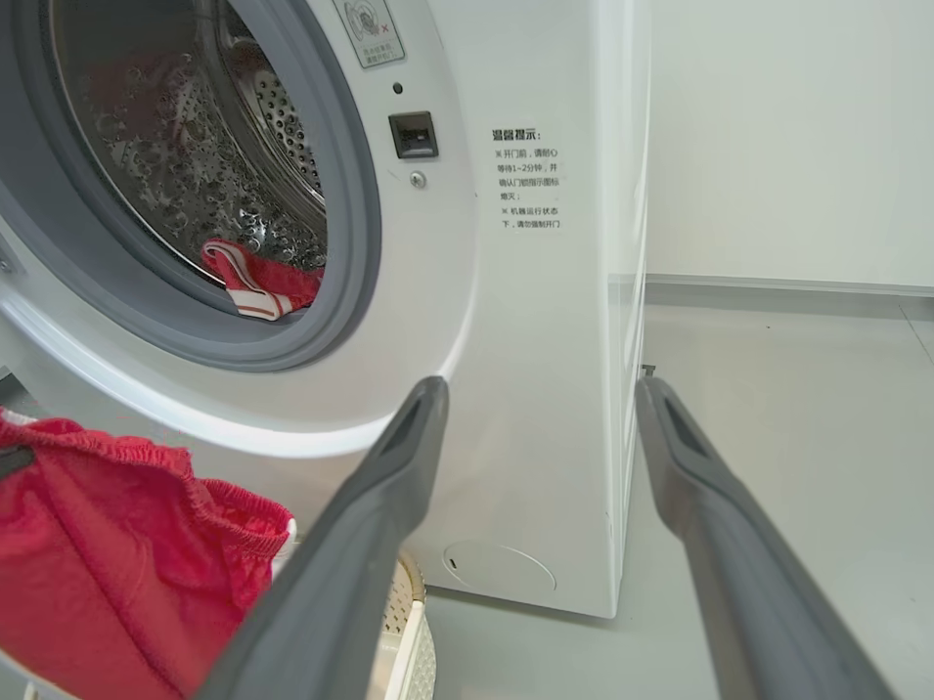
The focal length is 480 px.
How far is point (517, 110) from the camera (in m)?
0.20
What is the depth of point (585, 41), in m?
0.18
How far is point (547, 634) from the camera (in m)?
0.49
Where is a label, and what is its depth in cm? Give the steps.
Location: (525, 146)
Edges: (494, 179), (561, 179)
Apparent span = 561 − 494 = 67 px
Real span ≈ 3.1 cm
Depth = focal length × real span / apparent span = 480 × 3.1 / 67 = 22.2 cm
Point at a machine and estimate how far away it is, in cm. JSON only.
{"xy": [394, 139], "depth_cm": 23.9}
